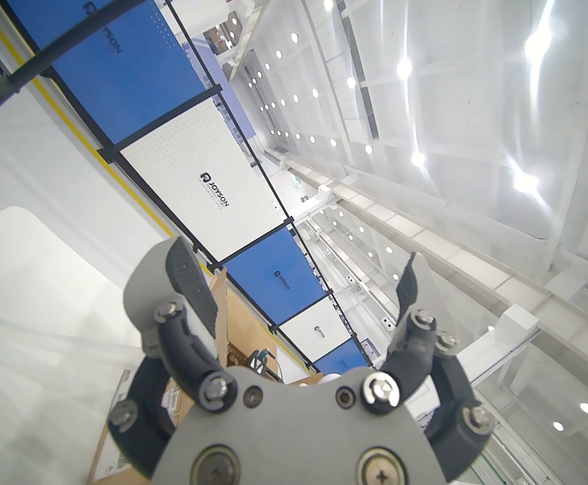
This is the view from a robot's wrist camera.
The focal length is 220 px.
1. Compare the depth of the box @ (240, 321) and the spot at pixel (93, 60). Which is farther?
the spot at pixel (93, 60)
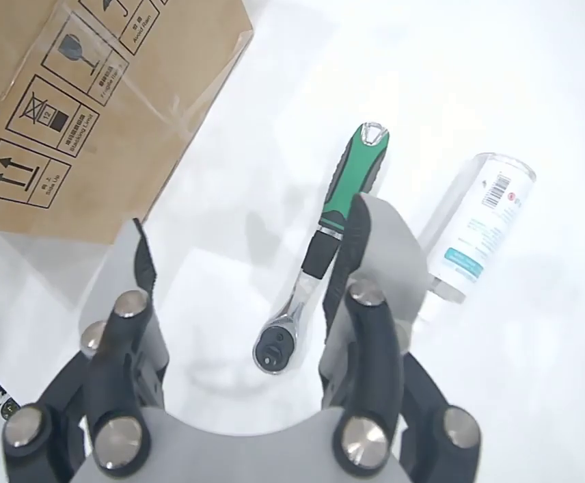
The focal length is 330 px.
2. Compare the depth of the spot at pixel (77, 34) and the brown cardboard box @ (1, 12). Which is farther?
the spot at pixel (77, 34)
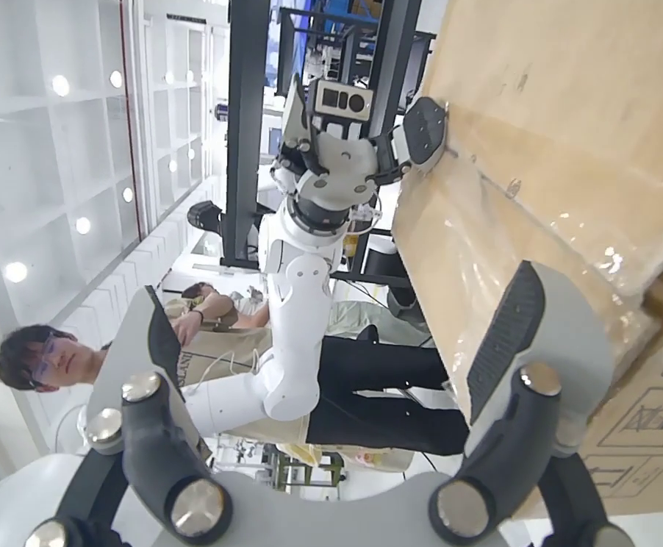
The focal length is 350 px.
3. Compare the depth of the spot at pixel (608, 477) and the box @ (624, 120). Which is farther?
the spot at pixel (608, 477)
